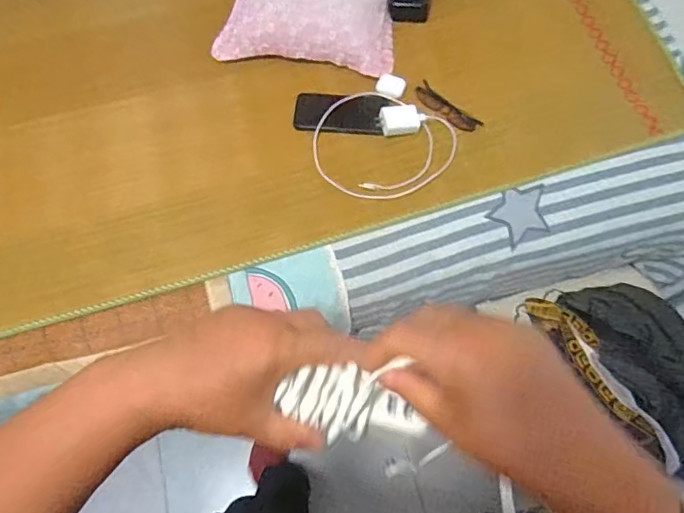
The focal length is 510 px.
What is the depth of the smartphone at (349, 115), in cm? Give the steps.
Edges: (296, 98), (394, 104)
Actual span across the view ≈ 17.0 cm
Span in pixels = sqrt((394 - 296)^2 + (104 - 98)^2) = 98 px
Distance = focal length * actual span / span in pixels = 510 * 17.0 / 98 = 88.5 cm
